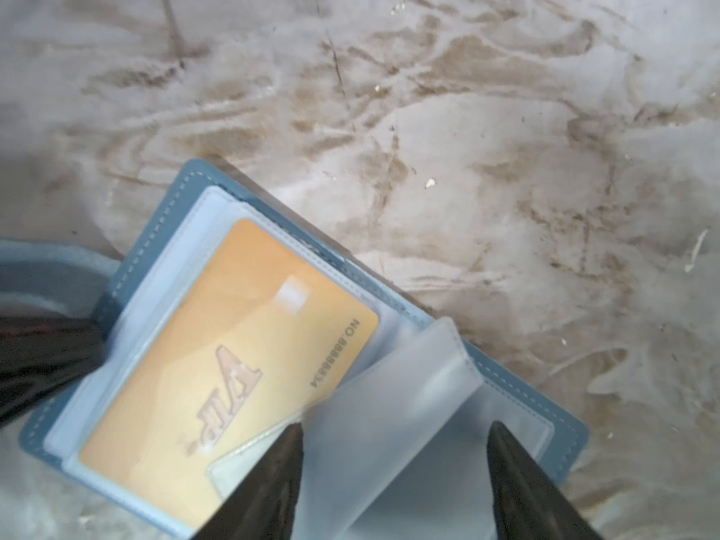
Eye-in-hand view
Question: Q: in the end effector's frame, how should the end effector translate to align with the yellow credit card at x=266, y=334, in millimeters? A rough figure will do. Tell me briefly.
Answer: 43 millimeters left and 26 millimeters up, then it's aligned.

Question: what is distance of the yellow credit card to the camera
Give it in millimeters. A rough figure will do. Tell me briefly.
Answer: About 98 millimeters.

